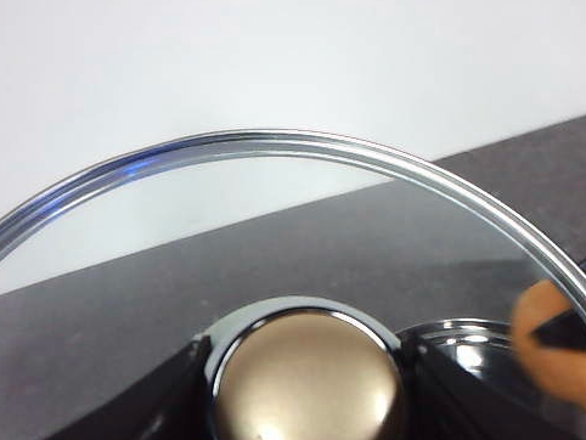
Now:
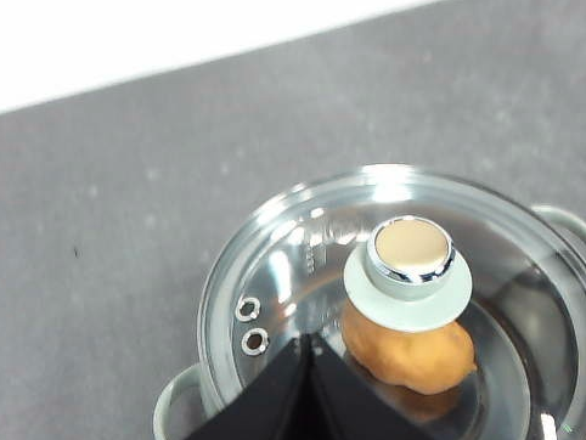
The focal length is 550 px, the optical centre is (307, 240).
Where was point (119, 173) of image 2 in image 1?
[234, 302]
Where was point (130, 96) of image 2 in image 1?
[240, 234]
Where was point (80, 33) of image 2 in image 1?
[204, 187]
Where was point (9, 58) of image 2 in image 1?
[148, 209]
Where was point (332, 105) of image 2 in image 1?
[412, 239]
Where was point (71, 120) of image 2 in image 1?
[193, 256]
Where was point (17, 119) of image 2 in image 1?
[150, 256]
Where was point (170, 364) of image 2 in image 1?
out of view
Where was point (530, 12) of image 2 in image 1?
out of view
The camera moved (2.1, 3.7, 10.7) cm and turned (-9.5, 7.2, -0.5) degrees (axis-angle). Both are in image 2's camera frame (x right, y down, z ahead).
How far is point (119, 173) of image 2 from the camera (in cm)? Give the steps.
Match in image 1: (234, 302)
Lens distortion: small
Corrected for the turn = (234, 302) rotated by (9.5, -7.2, 0.5) degrees = (162, 210)
Disparity in x = 162 - 119 = 43 px
Pixels from centre = 162 - 307 = -145 px
Depth = (focal length · move right - pixels from centre · move ahead) / disparity = (550 · 2.1 - (-145) · 10.7) / 43 = (1155 - (-1551.5)) / 43 = 2706.5 / 43 = 62.9 cm
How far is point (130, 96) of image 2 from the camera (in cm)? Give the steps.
Match in image 1: (240, 234)
Lens distortion: small
Corrected for the turn = (240, 234) rotated by (9.5, -7.2, 0.5) degrees = (167, 139)
Disparity in y = 139 - 96 = 43 px
Pixels from centre = 139 - 240 = -101 px
Depth = (focal length · move down - pixels from centre · move ahead) / disparity = (550 · 3.7 - (-101) · 10.7) / 43 = (2035 - (-1080.7)) / 43 = 3115.7 / 43 = 72.5 cm
